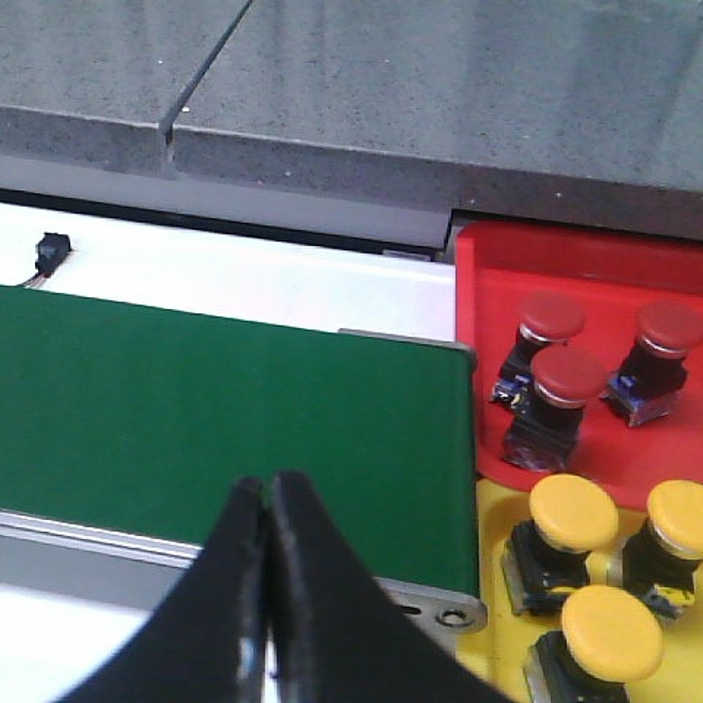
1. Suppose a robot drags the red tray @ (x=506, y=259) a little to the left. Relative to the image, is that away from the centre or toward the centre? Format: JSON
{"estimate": "toward the centre"}
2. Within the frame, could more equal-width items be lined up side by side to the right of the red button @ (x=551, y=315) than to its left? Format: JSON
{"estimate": "no"}
